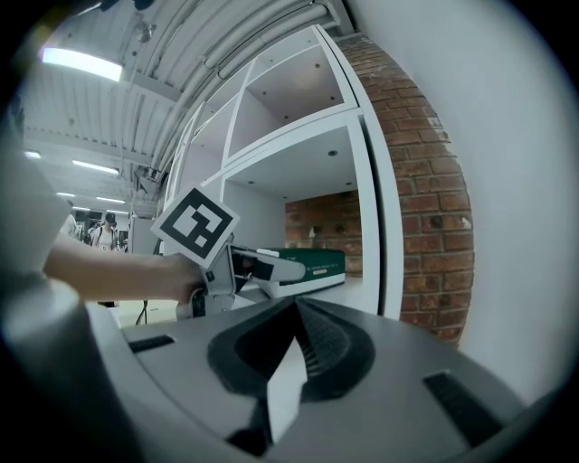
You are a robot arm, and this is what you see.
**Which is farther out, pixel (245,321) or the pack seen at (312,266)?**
pack seen at (312,266)

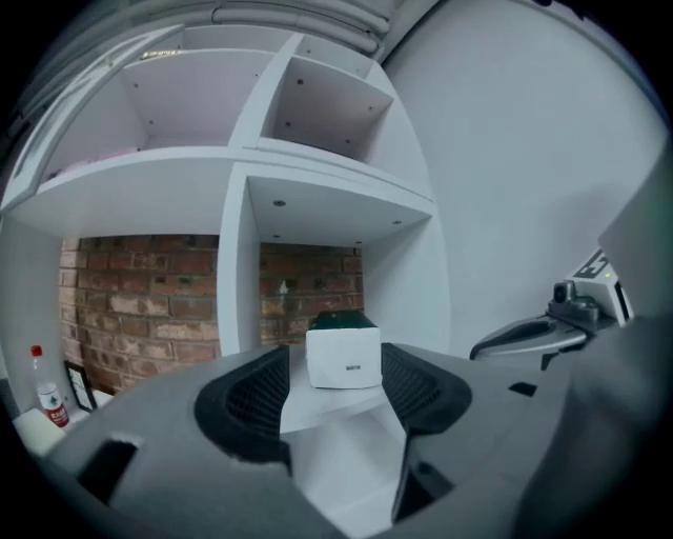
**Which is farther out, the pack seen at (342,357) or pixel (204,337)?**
pixel (204,337)

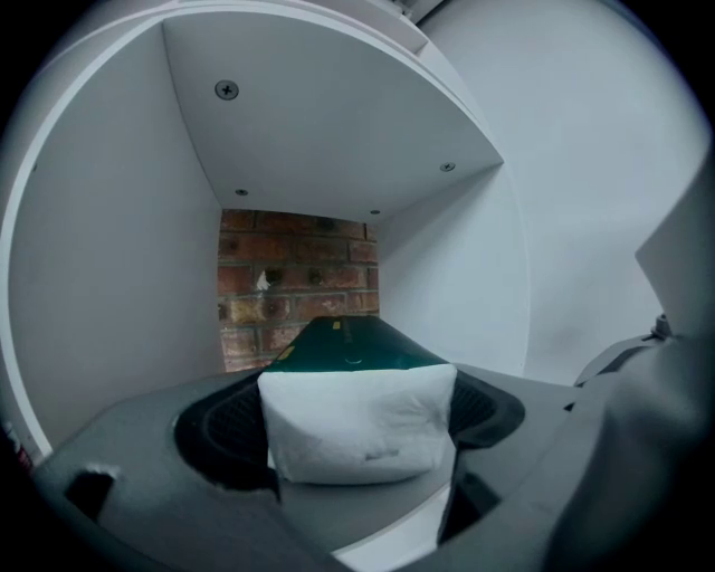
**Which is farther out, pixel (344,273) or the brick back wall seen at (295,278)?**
pixel (344,273)

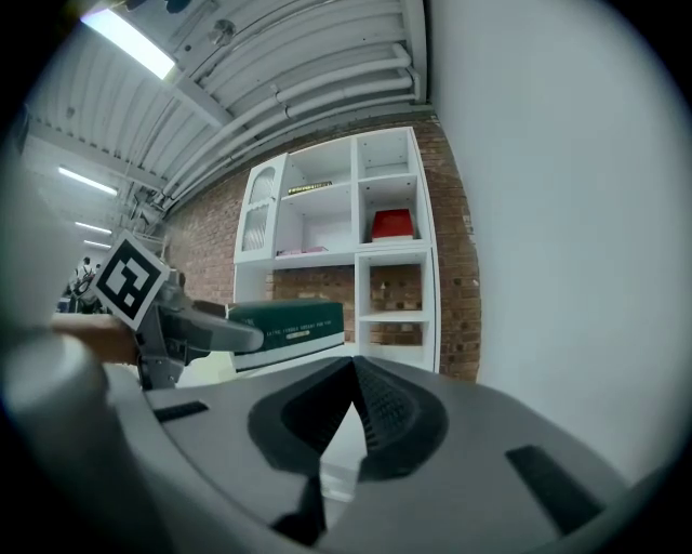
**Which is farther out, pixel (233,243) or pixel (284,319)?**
pixel (233,243)

